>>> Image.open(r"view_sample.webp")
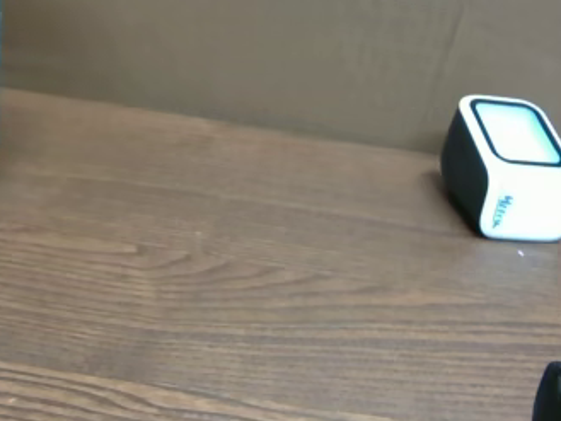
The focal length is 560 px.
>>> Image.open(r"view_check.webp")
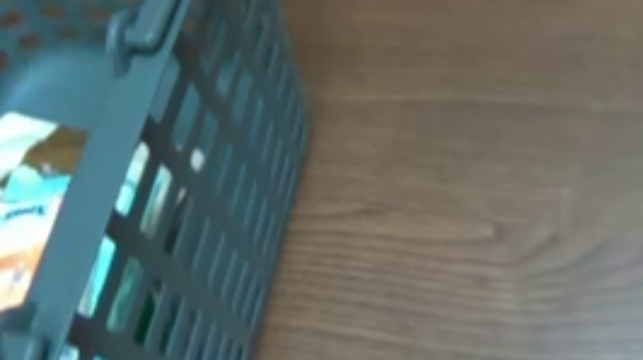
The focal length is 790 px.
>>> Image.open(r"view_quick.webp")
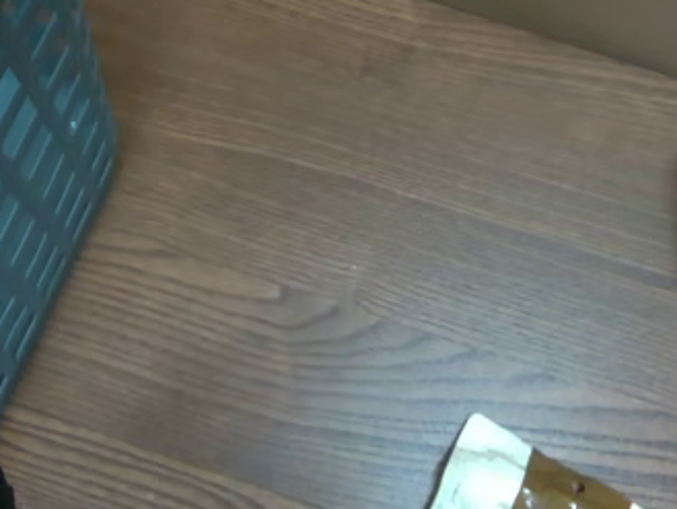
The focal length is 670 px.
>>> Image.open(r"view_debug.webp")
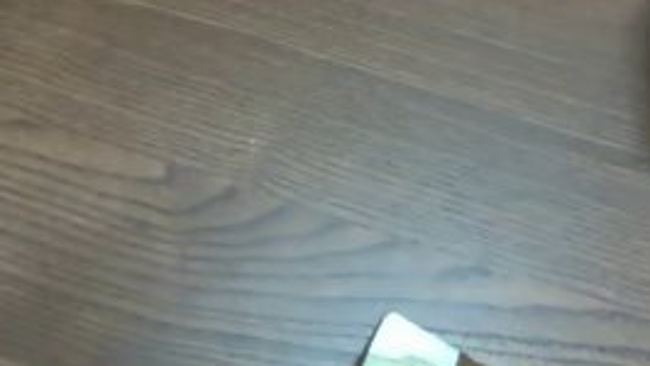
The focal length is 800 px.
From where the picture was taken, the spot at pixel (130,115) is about 435 millimeters away.
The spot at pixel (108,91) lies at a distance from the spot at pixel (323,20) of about 132 millimeters.
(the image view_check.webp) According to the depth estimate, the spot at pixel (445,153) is 514 millimeters from the camera.
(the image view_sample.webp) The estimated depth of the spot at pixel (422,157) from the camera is 628 millimeters.
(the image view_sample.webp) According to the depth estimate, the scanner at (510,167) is 481 millimeters from the camera.
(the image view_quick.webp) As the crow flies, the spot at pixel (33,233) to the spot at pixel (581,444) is 342 millimeters.
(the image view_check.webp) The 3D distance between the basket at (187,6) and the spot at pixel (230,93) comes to 98 millimeters.
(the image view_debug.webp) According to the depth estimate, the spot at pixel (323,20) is 468 millimeters from the camera.
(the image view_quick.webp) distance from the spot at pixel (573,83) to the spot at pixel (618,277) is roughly 154 millimeters
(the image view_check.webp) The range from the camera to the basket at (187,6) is 260 millimeters.
